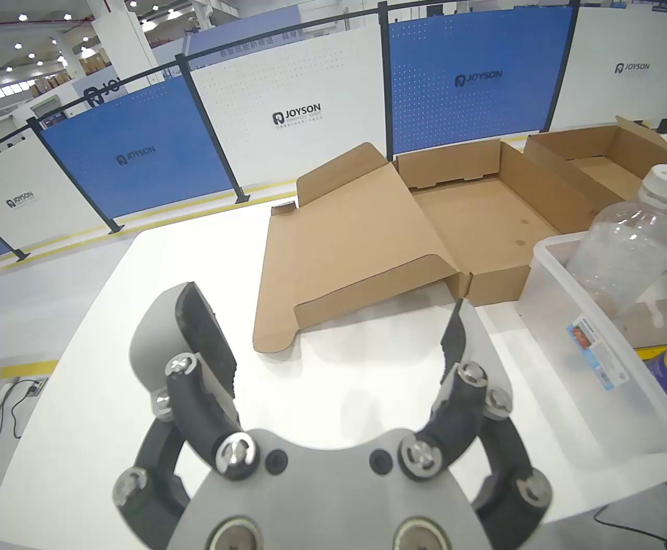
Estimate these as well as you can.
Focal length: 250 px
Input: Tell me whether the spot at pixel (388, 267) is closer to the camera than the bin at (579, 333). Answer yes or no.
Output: No.
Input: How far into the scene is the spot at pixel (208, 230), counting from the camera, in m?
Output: 0.56 m.
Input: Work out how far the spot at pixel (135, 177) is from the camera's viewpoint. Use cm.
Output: 228 cm.
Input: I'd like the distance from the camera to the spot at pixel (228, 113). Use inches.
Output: 78 in.
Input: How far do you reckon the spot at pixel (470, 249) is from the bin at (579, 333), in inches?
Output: 8 in.
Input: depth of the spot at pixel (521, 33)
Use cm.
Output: 164 cm.
